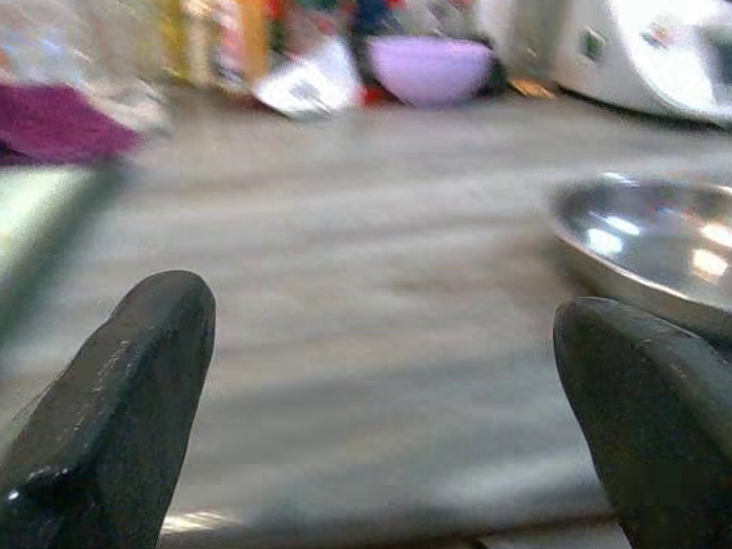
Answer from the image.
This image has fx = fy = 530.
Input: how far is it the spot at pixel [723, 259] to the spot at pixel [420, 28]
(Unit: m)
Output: Approximately 0.551 m
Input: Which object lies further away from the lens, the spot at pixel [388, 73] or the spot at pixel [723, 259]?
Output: The spot at pixel [388, 73]
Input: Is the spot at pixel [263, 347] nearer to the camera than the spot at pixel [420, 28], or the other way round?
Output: The spot at pixel [263, 347]
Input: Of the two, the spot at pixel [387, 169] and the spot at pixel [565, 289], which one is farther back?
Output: The spot at pixel [387, 169]
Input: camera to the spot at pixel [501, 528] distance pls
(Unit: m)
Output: Approximately 0.177 m
